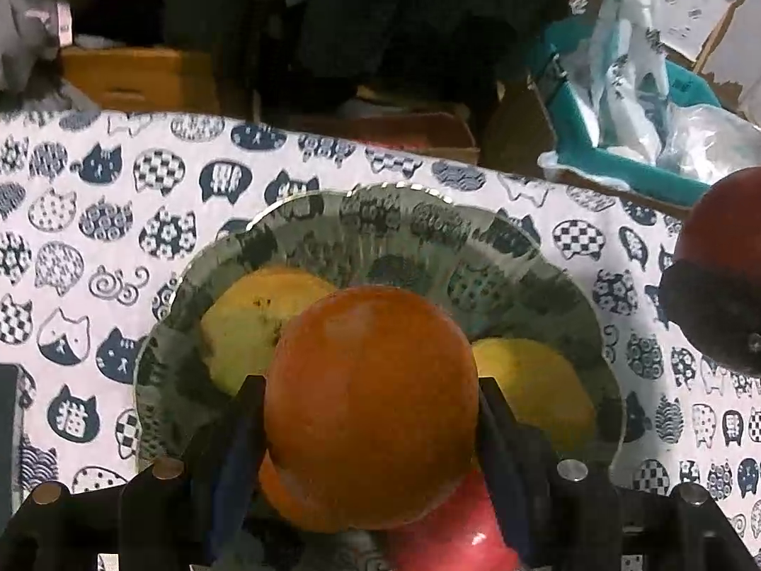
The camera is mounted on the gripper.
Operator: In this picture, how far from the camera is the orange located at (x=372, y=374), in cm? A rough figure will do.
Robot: 9cm.
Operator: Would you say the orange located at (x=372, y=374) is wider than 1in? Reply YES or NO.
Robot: YES.
